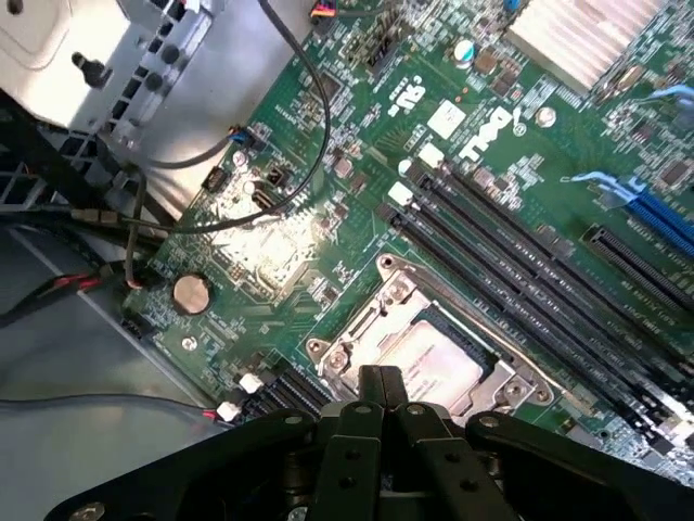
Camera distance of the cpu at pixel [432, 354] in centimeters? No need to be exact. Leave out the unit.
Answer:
20
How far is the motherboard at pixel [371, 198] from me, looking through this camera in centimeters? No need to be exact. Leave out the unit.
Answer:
20
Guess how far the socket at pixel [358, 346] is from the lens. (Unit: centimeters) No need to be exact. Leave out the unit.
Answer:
21
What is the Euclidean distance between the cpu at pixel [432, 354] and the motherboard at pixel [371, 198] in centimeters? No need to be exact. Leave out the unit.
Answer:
8
